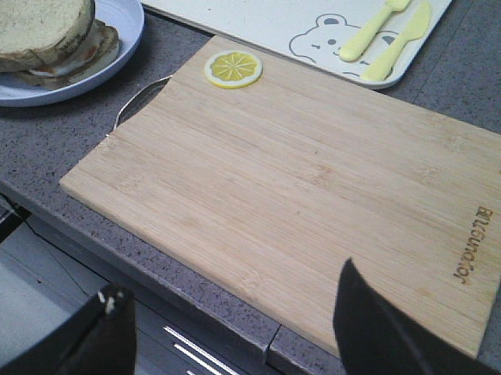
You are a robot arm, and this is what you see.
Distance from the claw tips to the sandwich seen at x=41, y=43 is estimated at 14.8 inches.
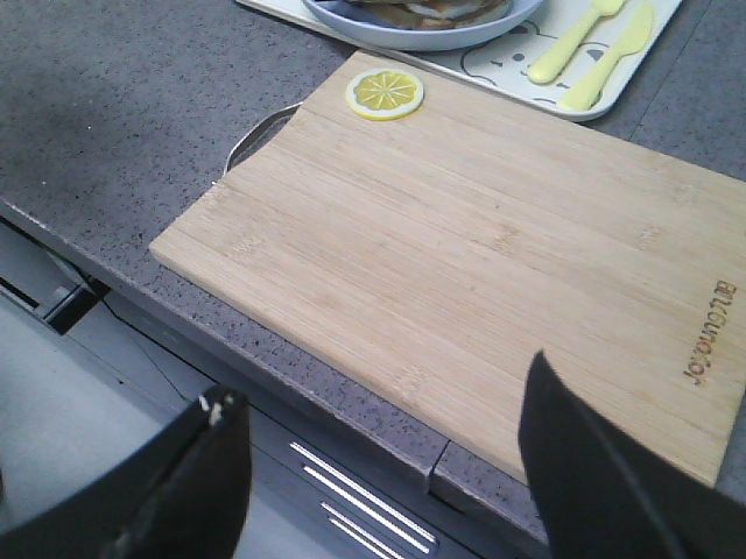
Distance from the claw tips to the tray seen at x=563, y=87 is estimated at 15.7 inches.
